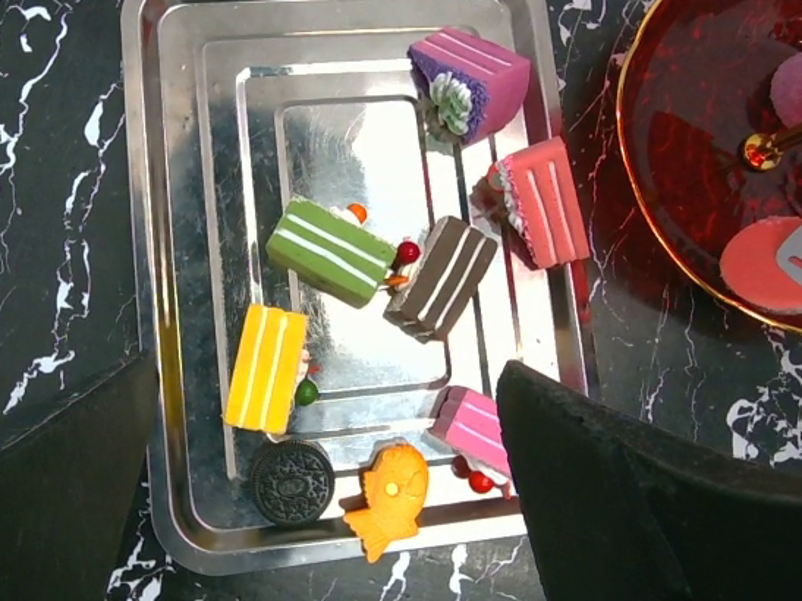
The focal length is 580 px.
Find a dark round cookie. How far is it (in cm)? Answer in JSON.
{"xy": [291, 478], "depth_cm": 30.7}
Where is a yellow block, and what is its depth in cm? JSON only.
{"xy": [261, 392], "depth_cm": 29.7}
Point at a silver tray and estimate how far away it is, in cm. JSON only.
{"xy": [269, 82], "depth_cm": 34.6}
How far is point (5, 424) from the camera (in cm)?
9.8
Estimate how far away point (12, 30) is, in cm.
33.5
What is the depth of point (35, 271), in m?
0.322
